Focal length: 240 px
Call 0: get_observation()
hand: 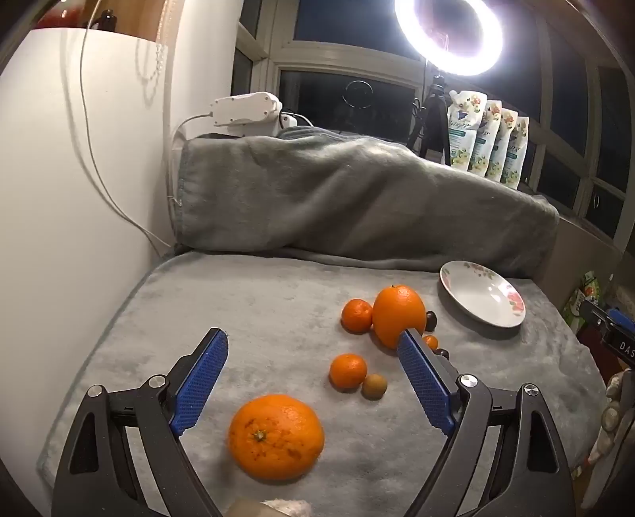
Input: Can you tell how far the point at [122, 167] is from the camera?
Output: 9.6 inches
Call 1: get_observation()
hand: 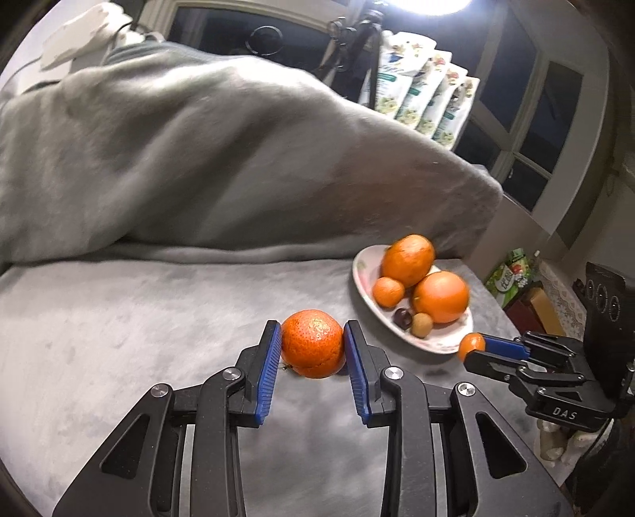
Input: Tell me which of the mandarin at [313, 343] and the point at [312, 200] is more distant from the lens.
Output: The point at [312, 200]
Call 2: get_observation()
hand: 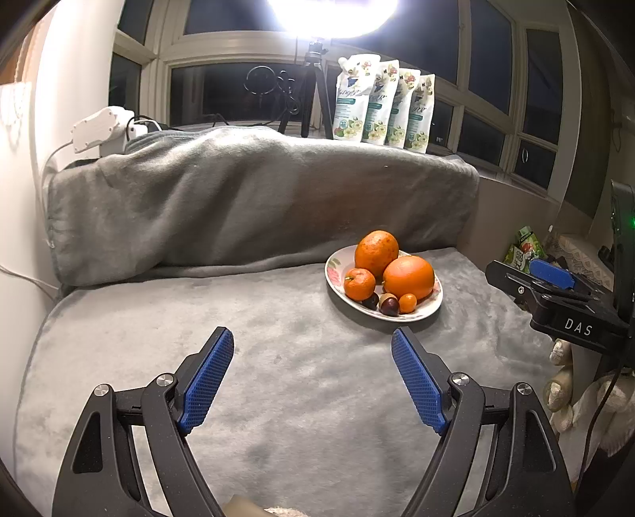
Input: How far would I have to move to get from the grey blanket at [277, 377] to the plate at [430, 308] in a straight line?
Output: 8.3 inches
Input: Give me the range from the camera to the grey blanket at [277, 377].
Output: 9.0 inches
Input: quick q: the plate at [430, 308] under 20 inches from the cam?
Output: Yes
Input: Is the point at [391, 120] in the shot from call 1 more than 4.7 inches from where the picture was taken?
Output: Yes
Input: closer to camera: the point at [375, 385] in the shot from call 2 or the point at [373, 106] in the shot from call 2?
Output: The point at [375, 385] in the shot from call 2
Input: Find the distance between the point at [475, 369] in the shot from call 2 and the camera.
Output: 9.1 inches
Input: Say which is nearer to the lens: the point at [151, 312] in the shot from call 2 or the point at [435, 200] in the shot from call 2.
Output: The point at [151, 312] in the shot from call 2
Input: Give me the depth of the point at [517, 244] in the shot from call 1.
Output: 24.1 inches
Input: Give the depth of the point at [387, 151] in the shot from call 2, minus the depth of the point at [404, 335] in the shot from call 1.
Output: 5.4 inches
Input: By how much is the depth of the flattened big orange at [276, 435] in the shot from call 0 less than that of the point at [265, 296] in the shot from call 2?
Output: 7.6 inches
